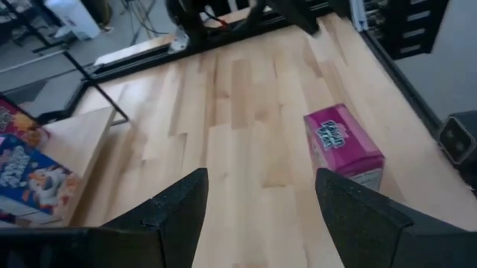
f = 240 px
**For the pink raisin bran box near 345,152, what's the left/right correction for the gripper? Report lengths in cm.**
Right: 7.4 cm.

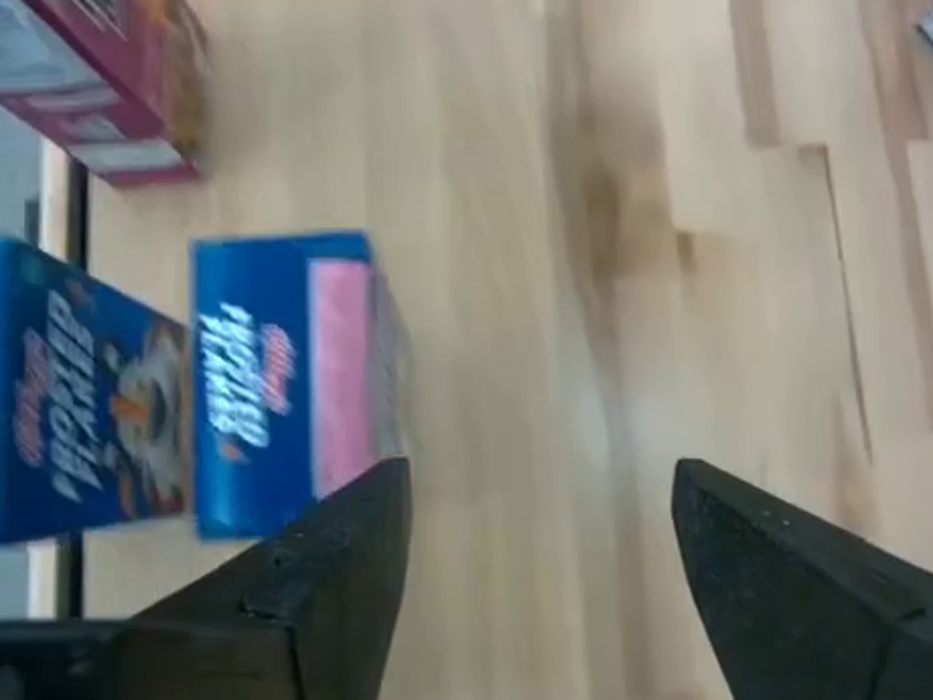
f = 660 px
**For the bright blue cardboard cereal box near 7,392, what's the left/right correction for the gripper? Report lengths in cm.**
Left: 12.0 cm.

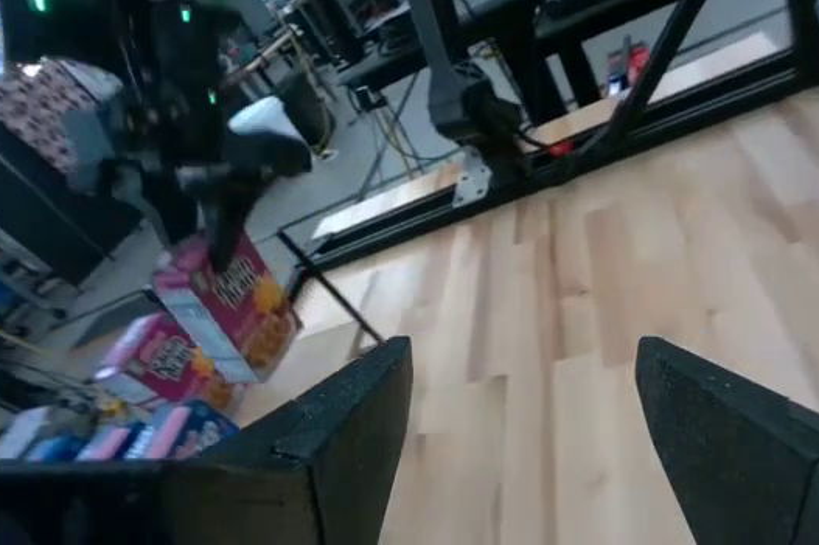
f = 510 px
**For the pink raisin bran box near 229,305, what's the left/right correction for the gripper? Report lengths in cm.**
Left: 21.3 cm.

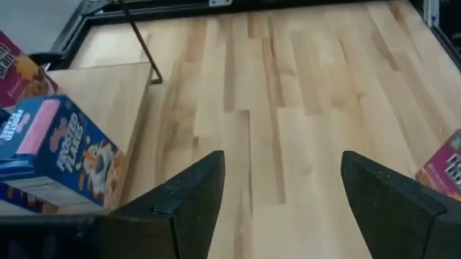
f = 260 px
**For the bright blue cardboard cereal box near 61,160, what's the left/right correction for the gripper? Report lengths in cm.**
Left: 18.3 cm.

